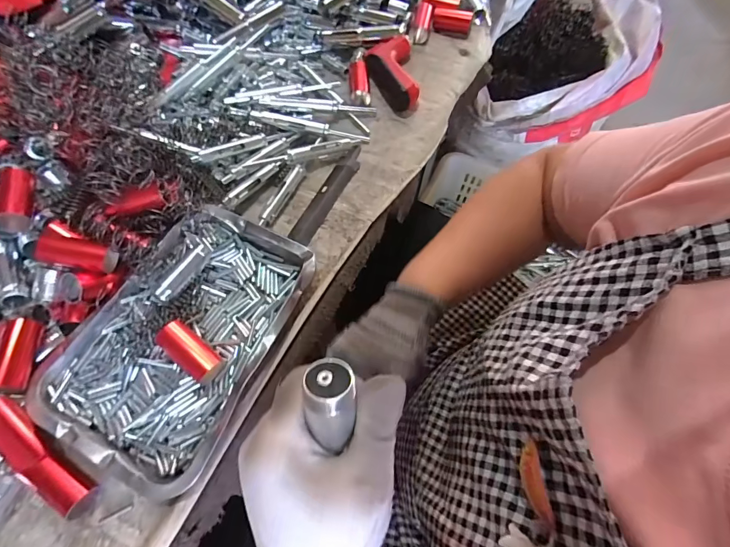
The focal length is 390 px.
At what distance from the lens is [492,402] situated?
26.7cm

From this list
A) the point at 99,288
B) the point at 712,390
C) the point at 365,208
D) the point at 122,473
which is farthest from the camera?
the point at 365,208

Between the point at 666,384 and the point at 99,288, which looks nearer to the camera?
the point at 666,384

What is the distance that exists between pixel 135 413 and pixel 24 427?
86mm

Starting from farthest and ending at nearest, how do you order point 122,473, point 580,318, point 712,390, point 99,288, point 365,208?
point 365,208
point 99,288
point 122,473
point 580,318
point 712,390

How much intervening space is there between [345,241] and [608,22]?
25.08 inches

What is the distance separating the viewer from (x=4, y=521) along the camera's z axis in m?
0.34

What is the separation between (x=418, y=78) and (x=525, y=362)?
1.653 feet

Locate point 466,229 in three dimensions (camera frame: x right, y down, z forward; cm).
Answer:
(9.5, -4.2, 36.7)

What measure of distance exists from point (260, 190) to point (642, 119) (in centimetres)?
196.7

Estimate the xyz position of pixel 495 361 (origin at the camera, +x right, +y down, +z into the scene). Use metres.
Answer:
(0.092, 0.062, 0.281)

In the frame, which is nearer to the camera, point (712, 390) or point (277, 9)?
point (712, 390)

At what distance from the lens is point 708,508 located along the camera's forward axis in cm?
15.0

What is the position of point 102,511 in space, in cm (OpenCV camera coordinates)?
(-22.8, 20.6, 34.2)

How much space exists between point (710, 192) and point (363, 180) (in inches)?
14.20

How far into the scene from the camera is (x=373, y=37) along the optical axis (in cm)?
59.1

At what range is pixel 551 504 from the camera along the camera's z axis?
20.7 centimetres

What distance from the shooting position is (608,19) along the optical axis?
2.218ft

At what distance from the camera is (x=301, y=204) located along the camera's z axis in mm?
484

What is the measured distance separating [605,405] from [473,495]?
115 millimetres

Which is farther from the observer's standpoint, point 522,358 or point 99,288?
point 99,288

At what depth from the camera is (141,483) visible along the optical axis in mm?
325

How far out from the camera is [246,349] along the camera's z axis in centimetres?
39.4
